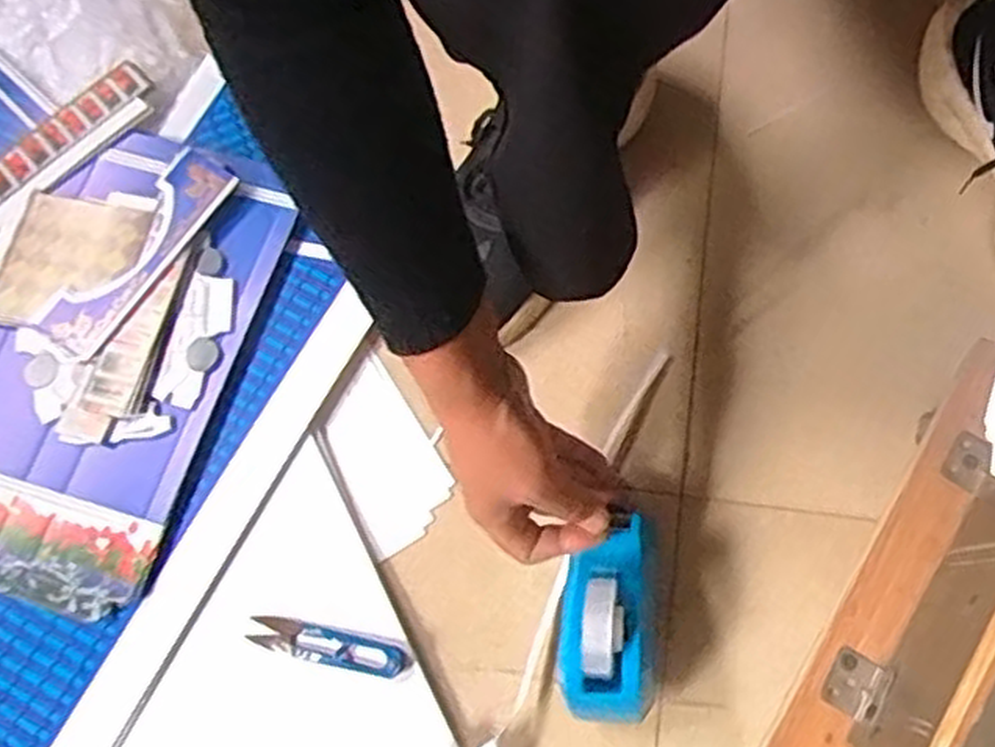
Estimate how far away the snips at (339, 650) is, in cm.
54.8
